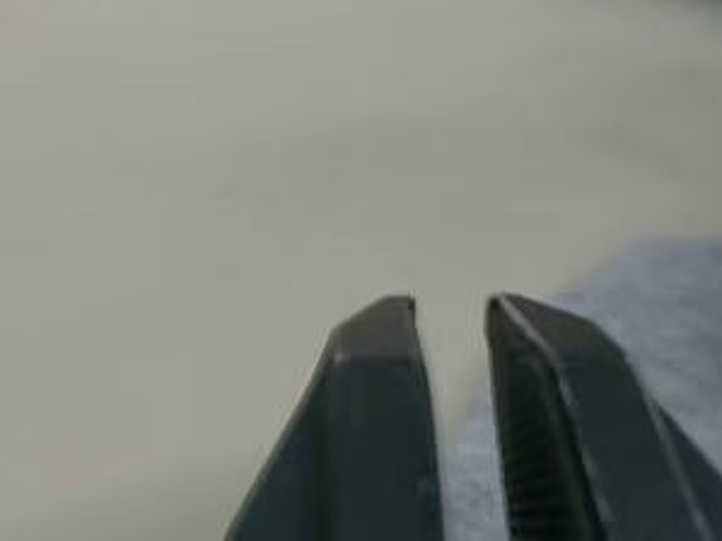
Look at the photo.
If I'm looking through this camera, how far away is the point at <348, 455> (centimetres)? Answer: Roughly 6.8 cm.
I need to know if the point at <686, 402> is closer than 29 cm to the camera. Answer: yes
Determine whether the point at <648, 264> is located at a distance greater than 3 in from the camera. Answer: yes
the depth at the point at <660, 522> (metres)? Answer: It's roughly 0.063 m from the lens.
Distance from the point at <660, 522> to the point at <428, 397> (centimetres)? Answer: Straight line: 2.0 cm.
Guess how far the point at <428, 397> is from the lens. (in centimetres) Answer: 7.6 cm or so.
